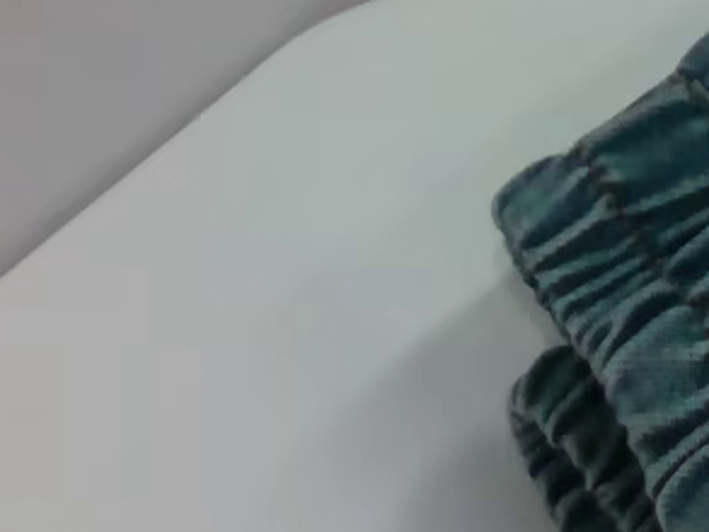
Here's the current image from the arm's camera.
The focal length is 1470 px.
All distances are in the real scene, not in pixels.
the point at x=294, y=359 to the point at x=470, y=525 dist: 5.2 cm
nearest pick (the point at x=470, y=525, the point at x=652, y=252): The point at x=652, y=252
foreground pick, the point at x=695, y=184 vs the point at x=378, y=76: The point at x=695, y=184
depth of the point at x=352, y=114: 32.1 cm
the point at x=294, y=359 depth from viewpoint: 29.8 cm
